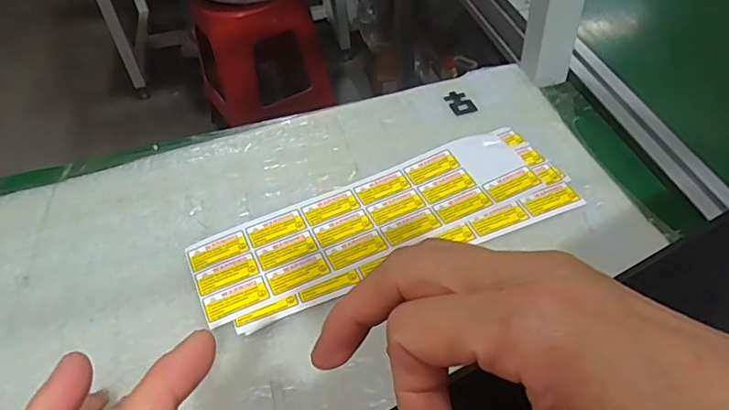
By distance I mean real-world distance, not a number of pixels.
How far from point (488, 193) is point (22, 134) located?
6.102 ft

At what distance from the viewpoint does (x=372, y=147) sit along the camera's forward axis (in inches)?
21.39

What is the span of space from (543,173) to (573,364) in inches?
15.54

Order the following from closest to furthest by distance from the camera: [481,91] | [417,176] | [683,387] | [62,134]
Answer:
[683,387] → [417,176] → [481,91] → [62,134]

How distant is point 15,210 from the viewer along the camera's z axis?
20.35 inches

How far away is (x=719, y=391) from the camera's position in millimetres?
127

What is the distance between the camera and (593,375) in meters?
0.12

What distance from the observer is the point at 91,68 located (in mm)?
2167

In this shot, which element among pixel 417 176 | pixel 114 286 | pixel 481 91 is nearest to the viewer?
pixel 114 286

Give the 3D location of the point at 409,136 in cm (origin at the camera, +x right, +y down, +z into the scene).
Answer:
(4.6, -7.0, 55.3)

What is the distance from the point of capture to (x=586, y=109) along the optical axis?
570 mm

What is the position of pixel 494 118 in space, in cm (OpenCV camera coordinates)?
(13.5, -9.0, 56.4)

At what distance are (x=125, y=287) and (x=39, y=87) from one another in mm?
2044

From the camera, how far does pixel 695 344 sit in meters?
0.14

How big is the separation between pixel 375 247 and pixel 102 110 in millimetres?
1809

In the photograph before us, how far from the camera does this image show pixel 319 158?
0.54 m

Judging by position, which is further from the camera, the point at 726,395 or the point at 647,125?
the point at 647,125

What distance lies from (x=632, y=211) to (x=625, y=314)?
368 millimetres

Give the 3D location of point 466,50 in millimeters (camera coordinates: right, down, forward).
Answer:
(325, -491, 1724)

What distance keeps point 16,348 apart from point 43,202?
0.537 feet

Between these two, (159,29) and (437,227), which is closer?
(437,227)

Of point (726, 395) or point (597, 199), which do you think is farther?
point (597, 199)

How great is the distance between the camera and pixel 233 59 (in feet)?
5.01
